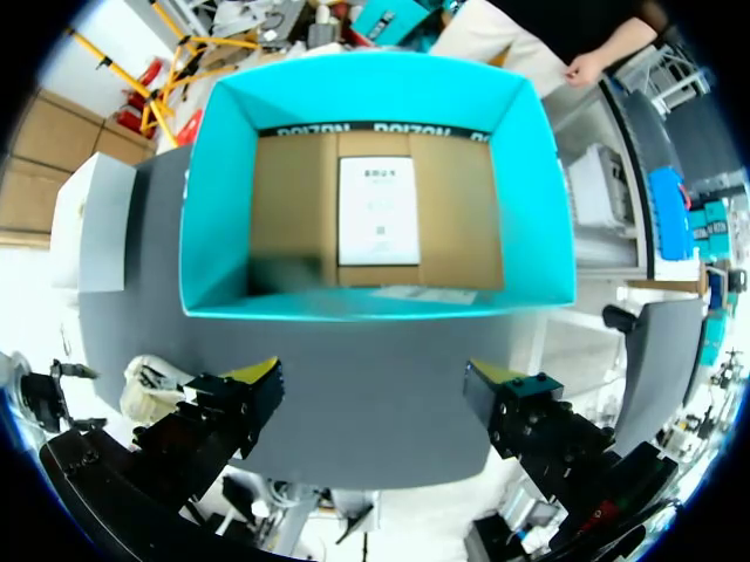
Would a ruler show the paper sheet seen at x=377, y=211 as wider than 200 mm? no
